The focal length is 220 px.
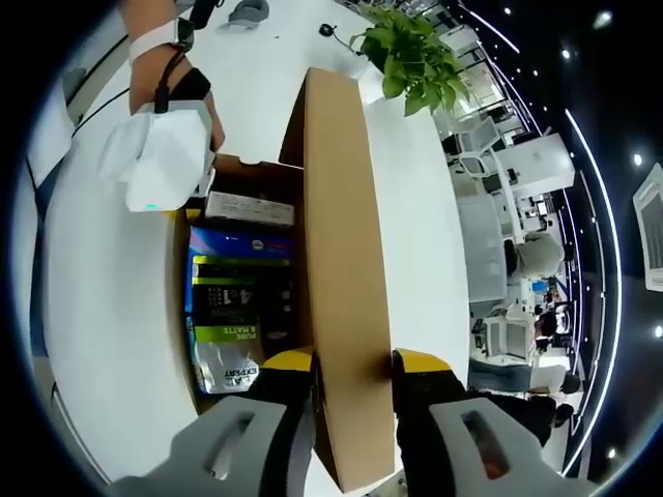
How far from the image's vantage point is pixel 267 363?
0.276 ft

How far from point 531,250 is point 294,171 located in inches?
91.34

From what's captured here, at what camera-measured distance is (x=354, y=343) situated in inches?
3.84

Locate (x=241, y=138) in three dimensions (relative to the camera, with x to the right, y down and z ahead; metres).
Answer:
(-0.178, -0.195, 0.309)

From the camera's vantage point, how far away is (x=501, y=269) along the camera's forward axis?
70.6cm

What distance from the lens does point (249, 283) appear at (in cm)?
23.5

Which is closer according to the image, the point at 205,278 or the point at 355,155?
the point at 355,155

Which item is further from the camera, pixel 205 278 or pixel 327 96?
pixel 205 278

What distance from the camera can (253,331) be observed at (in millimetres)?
226

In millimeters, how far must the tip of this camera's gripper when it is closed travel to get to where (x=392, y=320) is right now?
353

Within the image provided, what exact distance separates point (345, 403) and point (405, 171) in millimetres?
619

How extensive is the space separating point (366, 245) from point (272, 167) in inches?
7.89

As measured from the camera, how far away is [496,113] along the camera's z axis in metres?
3.561

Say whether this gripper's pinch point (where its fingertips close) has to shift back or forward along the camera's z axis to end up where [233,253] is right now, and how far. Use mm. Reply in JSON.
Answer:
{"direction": "forward", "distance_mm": 104}

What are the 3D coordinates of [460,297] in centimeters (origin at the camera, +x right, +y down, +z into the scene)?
(41.0, 16.4, 69.1)

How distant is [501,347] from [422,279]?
1.929 metres

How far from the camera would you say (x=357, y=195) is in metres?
0.113

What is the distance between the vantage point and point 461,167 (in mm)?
1985

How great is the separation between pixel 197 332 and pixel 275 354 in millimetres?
97

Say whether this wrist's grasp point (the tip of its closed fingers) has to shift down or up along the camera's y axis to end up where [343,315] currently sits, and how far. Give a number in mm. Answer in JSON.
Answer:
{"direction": "up", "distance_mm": 26}

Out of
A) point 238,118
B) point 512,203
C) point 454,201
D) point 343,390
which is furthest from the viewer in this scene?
point 512,203

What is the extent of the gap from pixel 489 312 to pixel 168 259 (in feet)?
8.101

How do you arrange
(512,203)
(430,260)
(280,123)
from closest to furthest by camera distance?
(280,123) < (430,260) < (512,203)

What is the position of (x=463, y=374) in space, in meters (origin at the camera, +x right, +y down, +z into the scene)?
(0.464, 0.481, 0.667)

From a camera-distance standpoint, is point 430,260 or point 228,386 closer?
point 228,386

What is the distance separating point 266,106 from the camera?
34.6cm

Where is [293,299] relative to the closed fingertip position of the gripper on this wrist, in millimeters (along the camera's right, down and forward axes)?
(-76, 5, 137)
